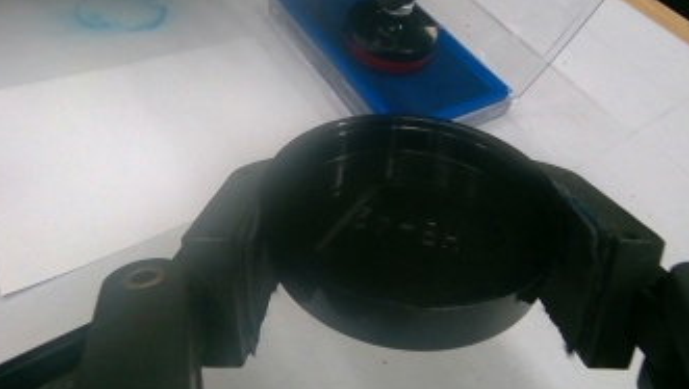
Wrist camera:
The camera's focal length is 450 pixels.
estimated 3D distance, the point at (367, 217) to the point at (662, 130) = 287 millimetres.
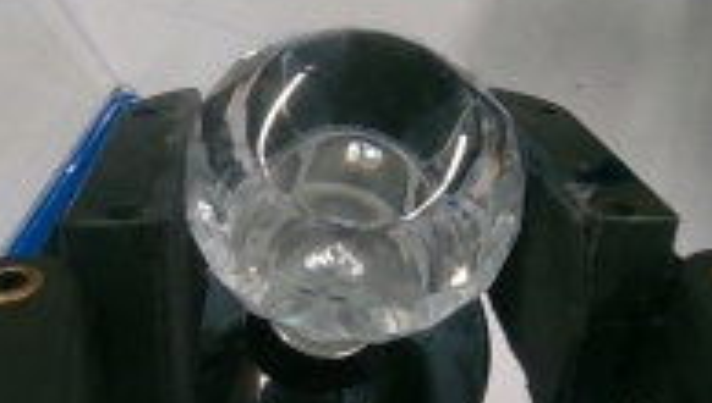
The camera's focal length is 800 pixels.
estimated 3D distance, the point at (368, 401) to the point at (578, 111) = 189 millimetres.
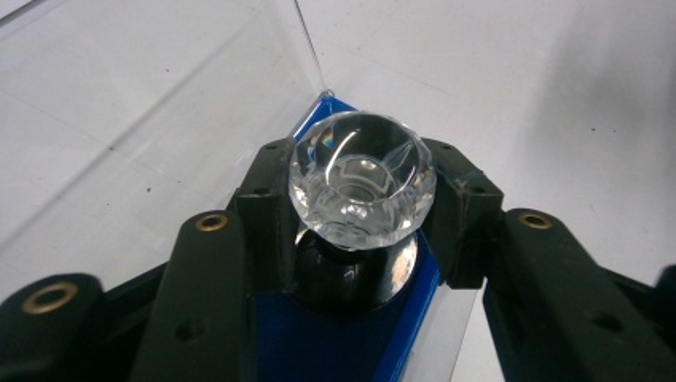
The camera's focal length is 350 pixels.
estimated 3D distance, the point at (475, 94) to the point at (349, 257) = 144 millimetres.
